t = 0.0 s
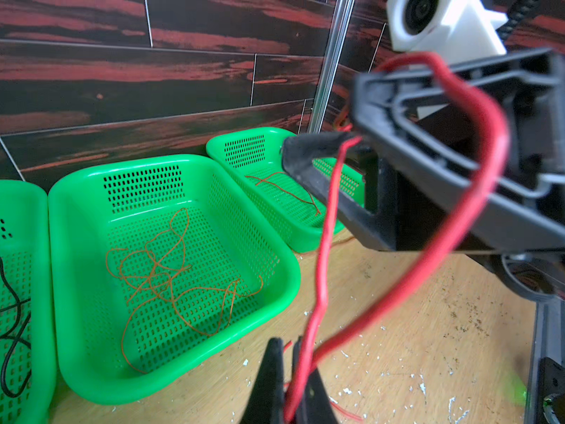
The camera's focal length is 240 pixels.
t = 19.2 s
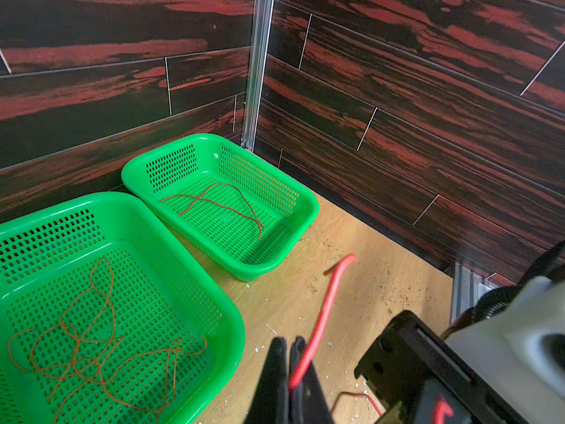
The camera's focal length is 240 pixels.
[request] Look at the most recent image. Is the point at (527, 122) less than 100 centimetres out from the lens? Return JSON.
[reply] {"result": true}
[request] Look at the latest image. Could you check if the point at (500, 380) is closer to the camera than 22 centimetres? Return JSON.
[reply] {"result": true}
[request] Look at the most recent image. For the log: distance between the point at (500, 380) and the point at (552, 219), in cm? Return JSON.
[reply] {"result_cm": 60.1}
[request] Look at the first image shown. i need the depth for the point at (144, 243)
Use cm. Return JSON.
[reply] {"result_cm": 43.0}
